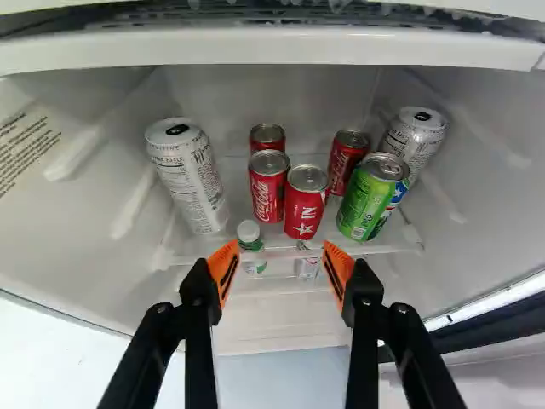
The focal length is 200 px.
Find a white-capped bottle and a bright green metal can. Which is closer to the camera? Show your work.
White-capped bottle: pixel (248, 232), depth ≈ 36.1 cm
Bright green metal can: pixel (366, 200), depth ≈ 24.5 cm
Depths: 24.5 < 36.1
Closer: bright green metal can
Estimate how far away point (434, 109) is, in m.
0.264
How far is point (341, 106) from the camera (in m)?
0.410
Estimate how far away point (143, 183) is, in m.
0.265
